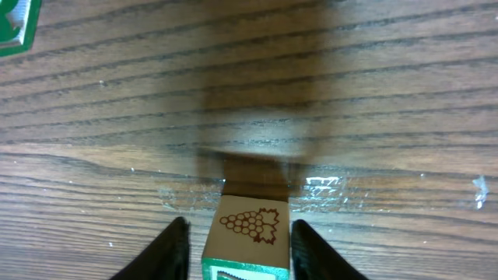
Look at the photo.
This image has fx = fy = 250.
Q1. To be placed on the separate green-topped cube at [246, 249], does the green-bordered cube at [14, 19] have to go down or up in the frame?
A1. Down

Q2. in the photo, which way should the gripper shift sideways to get out of the way of the green-bordered cube at [14, 19]?
A2. Right

Q3. To get to the green-bordered cube at [14, 19] in this view, which way must the separate green-topped cube at [246, 249] slide, left or right?
A3. Left

